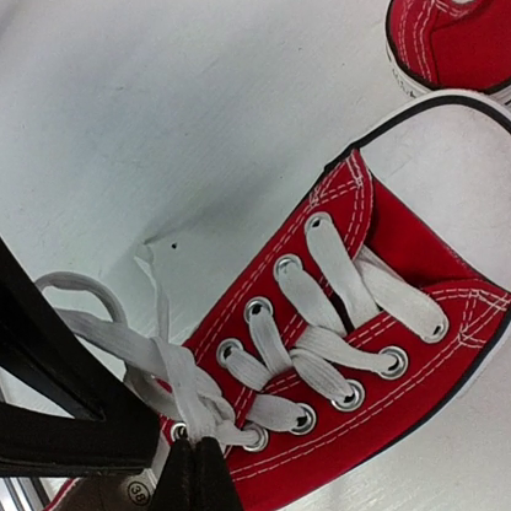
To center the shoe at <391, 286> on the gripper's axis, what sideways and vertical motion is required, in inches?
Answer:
2.1 in to the right, then 1.0 in up
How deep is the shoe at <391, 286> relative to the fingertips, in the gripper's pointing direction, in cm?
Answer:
3.3 cm
